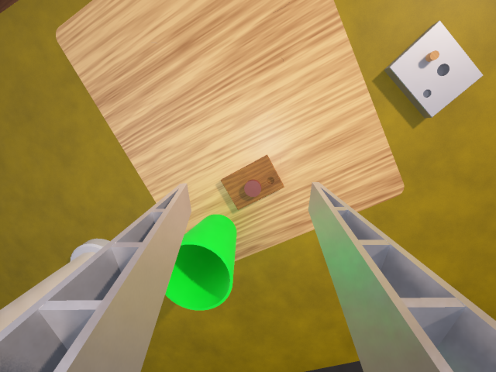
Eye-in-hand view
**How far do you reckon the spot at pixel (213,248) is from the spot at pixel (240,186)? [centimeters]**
roughly 10.8 cm

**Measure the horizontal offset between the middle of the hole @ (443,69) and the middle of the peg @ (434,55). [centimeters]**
roughly 2.1 cm

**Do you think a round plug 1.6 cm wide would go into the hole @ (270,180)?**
no

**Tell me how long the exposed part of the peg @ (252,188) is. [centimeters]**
roughly 0.7 cm

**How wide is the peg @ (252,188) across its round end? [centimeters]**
roughly 2.3 cm

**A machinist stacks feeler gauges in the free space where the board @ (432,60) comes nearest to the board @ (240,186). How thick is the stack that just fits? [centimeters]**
roughly 17.0 cm

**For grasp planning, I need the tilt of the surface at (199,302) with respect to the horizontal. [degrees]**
roughly 83°

